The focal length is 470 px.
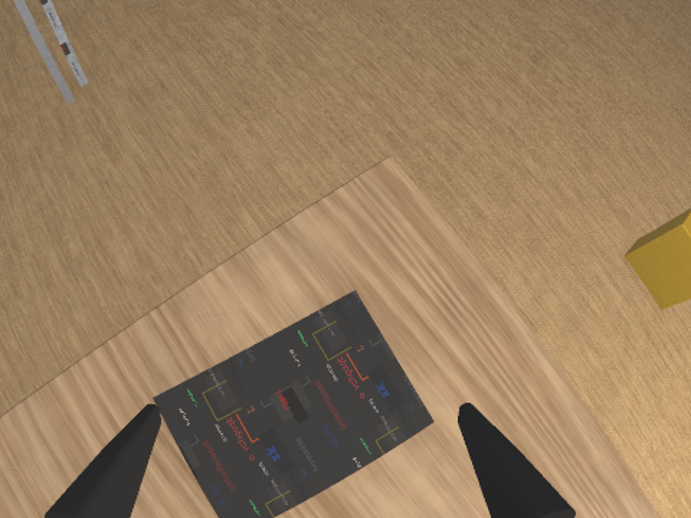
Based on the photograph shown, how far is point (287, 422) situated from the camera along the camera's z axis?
37.0 cm

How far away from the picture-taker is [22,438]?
0.335 meters

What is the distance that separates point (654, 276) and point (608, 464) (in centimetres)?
143.6

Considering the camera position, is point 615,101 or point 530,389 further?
point 615,101

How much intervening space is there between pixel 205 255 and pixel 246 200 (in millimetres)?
221

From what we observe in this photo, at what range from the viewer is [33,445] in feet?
1.101

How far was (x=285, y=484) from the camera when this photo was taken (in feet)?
1.159

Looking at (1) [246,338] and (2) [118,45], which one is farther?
(2) [118,45]

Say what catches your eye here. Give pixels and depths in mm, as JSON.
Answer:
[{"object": "book", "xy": [294, 412], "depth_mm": 374}]

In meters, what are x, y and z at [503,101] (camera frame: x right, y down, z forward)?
(0.642, -0.635, 1.754)

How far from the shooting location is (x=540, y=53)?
190.1 centimetres

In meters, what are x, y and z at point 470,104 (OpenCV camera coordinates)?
(0.489, -0.601, 1.718)

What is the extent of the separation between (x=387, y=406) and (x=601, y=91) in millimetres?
2120

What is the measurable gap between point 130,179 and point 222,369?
1254 millimetres

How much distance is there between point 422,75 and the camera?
1730 millimetres

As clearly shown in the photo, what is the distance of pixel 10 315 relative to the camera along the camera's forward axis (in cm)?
120.9

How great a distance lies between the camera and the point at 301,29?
1725 mm

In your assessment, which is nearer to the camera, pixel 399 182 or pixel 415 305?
pixel 415 305
